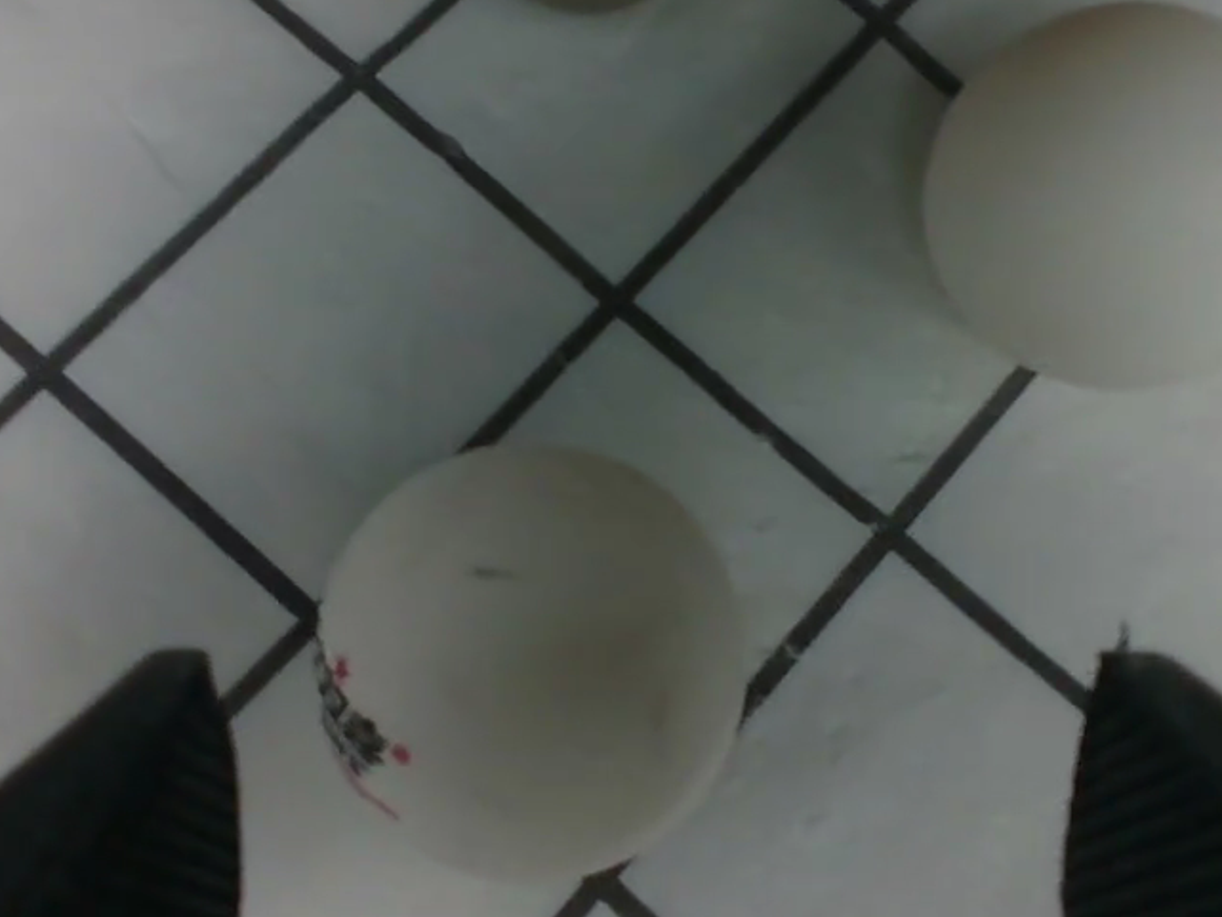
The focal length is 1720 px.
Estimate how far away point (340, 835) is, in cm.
16.8
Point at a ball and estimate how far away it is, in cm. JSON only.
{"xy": [1125, 159], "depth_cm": 16.8}
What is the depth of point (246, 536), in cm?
17.6
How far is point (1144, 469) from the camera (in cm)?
19.2
